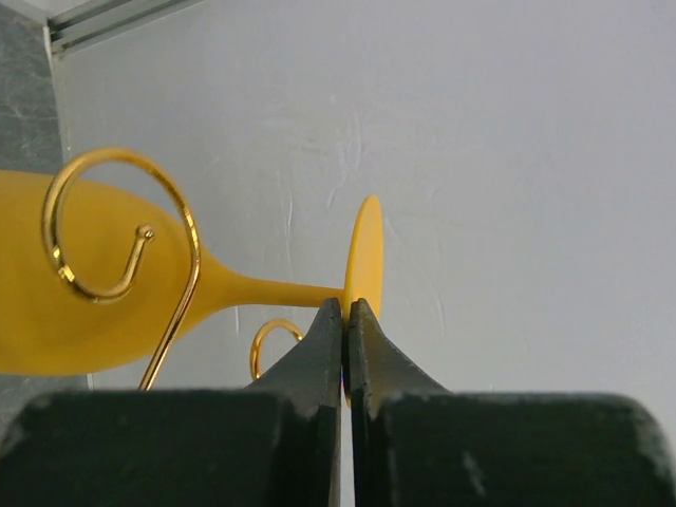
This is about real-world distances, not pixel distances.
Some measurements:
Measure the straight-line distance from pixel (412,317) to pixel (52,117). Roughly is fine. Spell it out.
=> forty-four centimetres
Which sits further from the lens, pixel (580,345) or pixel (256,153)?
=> pixel (256,153)
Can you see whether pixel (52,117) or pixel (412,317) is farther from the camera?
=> pixel (52,117)
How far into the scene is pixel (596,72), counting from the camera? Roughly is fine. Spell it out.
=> thirty-seven centimetres
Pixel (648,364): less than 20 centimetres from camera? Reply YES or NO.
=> NO
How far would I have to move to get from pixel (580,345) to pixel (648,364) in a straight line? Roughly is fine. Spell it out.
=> five centimetres
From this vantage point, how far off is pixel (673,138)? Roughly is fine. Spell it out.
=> thirty-five centimetres
